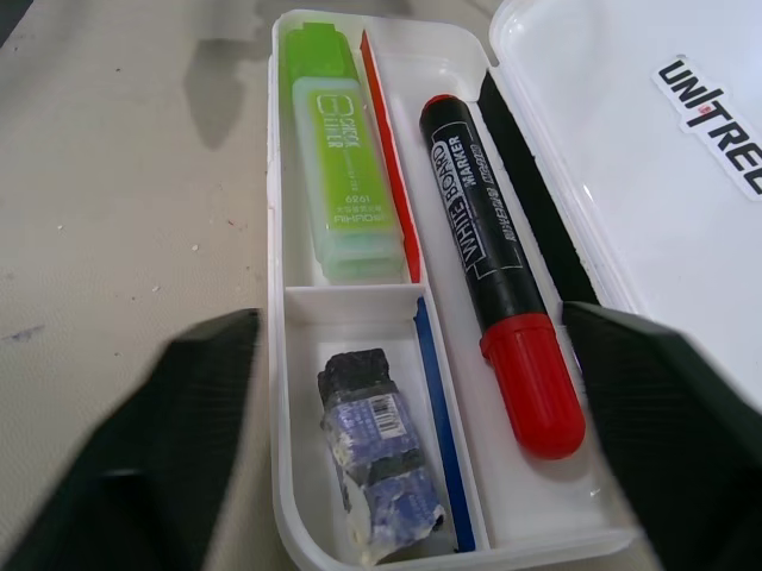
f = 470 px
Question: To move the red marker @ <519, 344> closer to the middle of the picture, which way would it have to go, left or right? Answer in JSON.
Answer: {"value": "left"}

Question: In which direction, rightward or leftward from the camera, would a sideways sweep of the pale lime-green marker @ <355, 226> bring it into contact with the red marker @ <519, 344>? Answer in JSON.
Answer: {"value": "rightward"}

